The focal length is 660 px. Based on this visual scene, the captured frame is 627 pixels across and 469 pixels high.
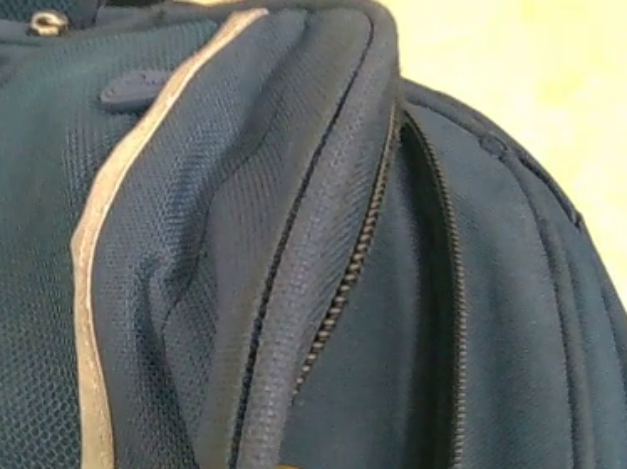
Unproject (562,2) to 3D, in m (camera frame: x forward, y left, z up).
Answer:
(0.348, -0.123, 0.115)

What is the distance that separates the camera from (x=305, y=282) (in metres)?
0.083

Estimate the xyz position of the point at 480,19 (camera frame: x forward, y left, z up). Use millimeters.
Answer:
(341, -81, 106)

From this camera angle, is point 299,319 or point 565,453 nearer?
point 299,319

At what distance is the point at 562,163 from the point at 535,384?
0.583 feet

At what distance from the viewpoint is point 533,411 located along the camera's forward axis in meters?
0.158

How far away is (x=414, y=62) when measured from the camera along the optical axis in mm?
329

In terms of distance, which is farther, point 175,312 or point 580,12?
point 580,12

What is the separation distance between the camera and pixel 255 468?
72 millimetres

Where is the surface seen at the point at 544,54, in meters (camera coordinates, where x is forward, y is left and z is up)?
(0.335, -0.110, 0.086)

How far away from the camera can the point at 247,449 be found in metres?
0.072

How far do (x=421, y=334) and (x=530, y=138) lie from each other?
7.24 inches

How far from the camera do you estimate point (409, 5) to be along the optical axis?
34.2cm

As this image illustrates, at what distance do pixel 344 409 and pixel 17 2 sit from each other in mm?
194

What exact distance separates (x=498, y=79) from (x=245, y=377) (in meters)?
0.284

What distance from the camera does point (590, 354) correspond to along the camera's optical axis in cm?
17.5

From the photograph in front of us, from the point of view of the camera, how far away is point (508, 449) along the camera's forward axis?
0.155 meters

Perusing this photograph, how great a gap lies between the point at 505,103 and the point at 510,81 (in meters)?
0.013

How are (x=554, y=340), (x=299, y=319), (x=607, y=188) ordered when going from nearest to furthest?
(x=299, y=319)
(x=554, y=340)
(x=607, y=188)

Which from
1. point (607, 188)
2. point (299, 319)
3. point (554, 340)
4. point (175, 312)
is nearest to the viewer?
point (299, 319)

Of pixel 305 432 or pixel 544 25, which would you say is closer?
pixel 305 432

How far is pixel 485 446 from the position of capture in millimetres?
156

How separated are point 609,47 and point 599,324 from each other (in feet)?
0.672
